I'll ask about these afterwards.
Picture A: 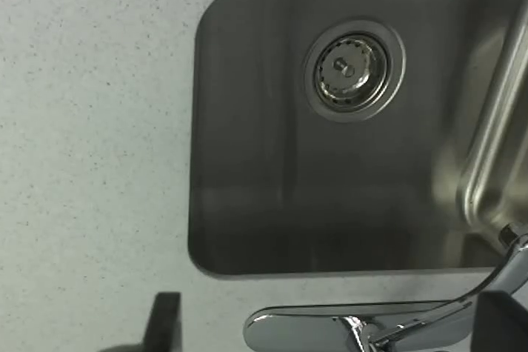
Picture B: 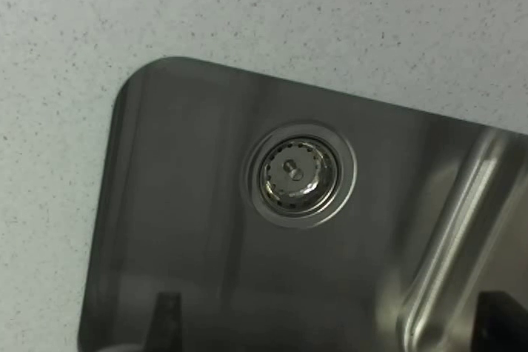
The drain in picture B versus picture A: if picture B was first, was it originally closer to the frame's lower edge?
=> yes
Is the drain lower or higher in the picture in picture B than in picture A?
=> lower
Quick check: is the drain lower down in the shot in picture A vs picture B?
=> no
